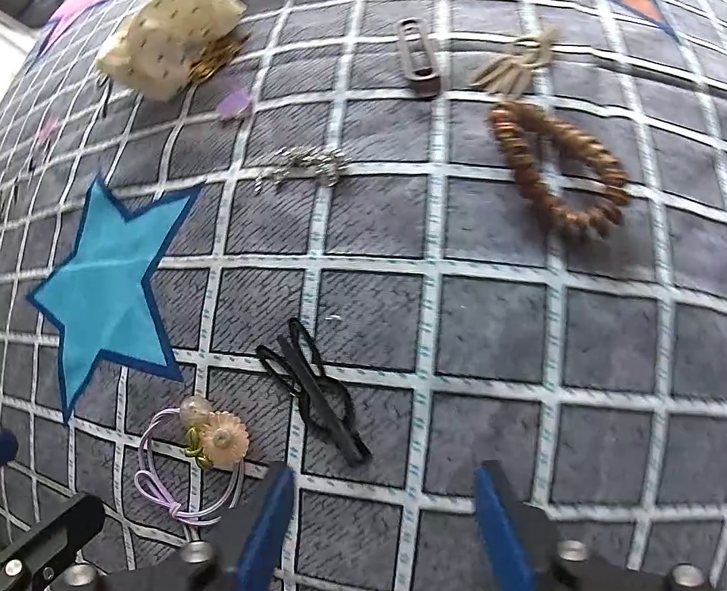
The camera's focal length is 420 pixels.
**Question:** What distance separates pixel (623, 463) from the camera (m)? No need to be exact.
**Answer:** 0.11 m.

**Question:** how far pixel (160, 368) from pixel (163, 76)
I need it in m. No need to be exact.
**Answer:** 0.15 m.

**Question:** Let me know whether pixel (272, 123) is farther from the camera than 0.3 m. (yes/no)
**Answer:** No.

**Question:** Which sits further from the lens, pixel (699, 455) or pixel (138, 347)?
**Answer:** Pixel (138, 347).

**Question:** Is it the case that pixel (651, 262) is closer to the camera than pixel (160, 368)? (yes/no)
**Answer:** Yes.

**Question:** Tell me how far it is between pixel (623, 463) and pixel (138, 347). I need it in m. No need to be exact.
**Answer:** 0.20 m.

